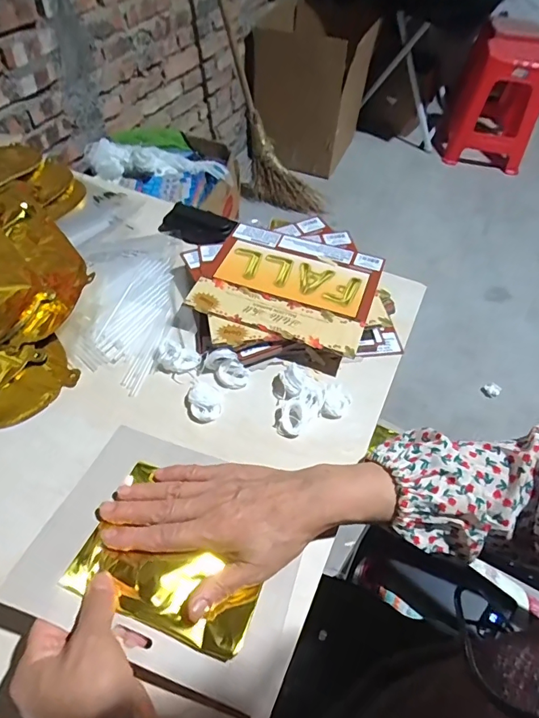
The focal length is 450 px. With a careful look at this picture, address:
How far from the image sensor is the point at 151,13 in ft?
4.121

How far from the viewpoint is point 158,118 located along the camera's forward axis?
1.451m

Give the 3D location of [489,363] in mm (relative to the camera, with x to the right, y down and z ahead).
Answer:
(758, 15, 1542)

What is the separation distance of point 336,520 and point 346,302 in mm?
242

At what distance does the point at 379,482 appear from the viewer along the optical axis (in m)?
0.357

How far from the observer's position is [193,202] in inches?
46.84

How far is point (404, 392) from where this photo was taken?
1.471 meters

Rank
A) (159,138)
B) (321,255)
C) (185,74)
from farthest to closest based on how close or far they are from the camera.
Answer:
(185,74) > (159,138) > (321,255)

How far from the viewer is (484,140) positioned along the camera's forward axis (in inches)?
84.81

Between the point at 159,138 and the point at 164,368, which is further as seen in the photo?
the point at 159,138

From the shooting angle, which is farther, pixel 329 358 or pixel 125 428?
pixel 329 358

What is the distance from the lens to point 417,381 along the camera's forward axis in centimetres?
149.1

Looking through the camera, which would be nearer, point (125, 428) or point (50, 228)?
point (125, 428)

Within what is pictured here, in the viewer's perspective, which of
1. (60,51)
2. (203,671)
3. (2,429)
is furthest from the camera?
(60,51)

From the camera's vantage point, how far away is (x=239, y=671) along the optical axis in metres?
0.298

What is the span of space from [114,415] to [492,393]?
4.337 ft

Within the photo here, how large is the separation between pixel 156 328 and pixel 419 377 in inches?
46.58

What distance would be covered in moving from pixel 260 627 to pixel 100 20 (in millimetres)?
1392

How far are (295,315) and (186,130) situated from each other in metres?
1.395

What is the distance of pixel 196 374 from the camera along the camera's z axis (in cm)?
46.3

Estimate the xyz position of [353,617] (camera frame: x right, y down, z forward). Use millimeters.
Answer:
(102, 311, 539)

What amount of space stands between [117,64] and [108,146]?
0.287 meters

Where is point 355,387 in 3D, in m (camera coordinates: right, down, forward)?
(0.088, 0.029, 0.460)
